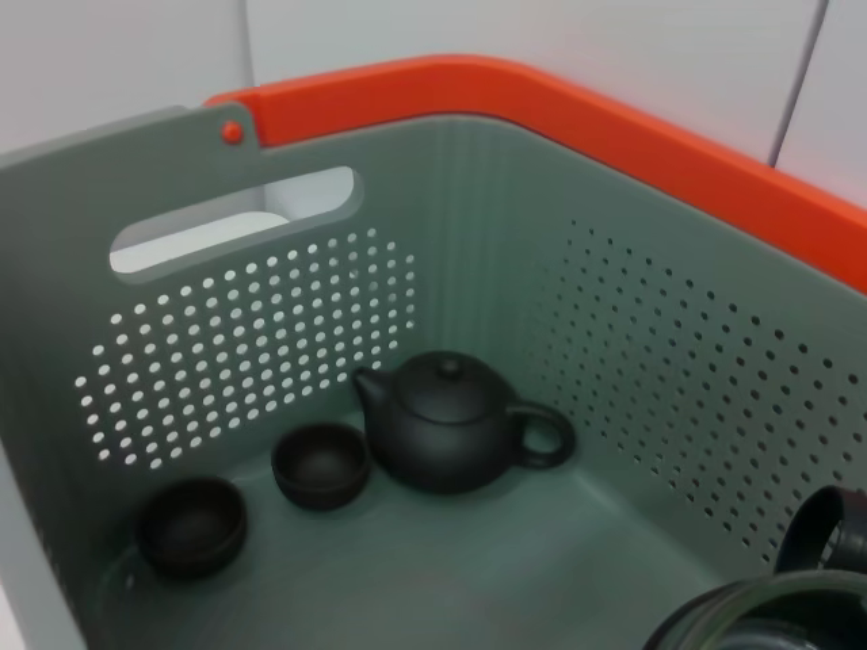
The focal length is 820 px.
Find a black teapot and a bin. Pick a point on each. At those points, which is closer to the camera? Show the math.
Black teapot: at (447, 427), depth ≈ 40.0 cm
Bin: at (650, 312), depth ≈ 35.6 cm
Depths: 35.6 < 40.0
Answer: bin
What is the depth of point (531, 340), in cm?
42.7
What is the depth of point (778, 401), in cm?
32.0
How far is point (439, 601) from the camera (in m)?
0.367
